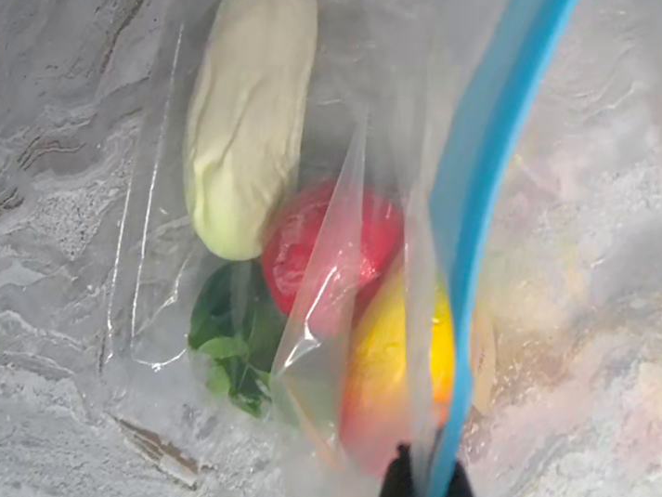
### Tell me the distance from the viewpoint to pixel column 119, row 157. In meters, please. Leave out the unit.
0.338

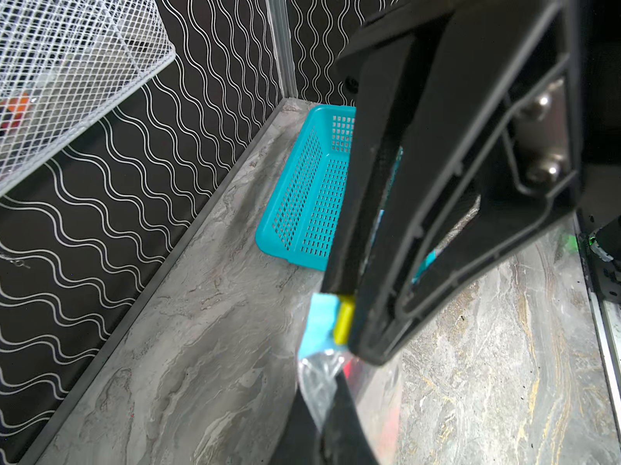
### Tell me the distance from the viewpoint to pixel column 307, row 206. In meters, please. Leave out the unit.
0.540

